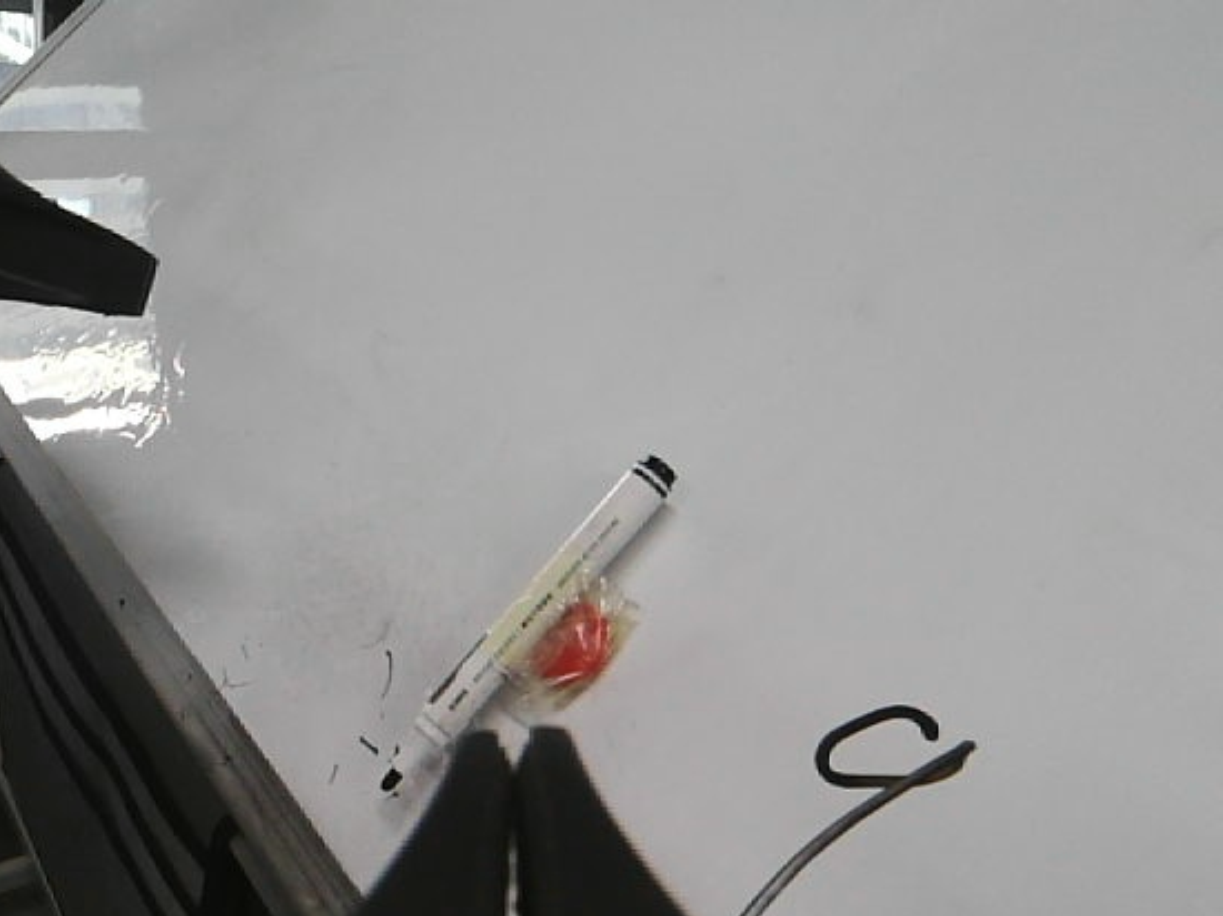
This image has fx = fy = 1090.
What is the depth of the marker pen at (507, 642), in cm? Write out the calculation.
Real span ≈ 14.2 cm
Endpoints: (383, 785), (666, 462)
Apparent span = √((666 − 383)² + (785 − 462)²) = 429 px
Depth = focal length × real span ÷ apparent span = 1090 × 14.2 ÷ 429 = 36.1 cm
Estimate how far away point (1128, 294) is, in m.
0.324
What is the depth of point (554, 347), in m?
0.428
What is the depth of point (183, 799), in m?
0.543
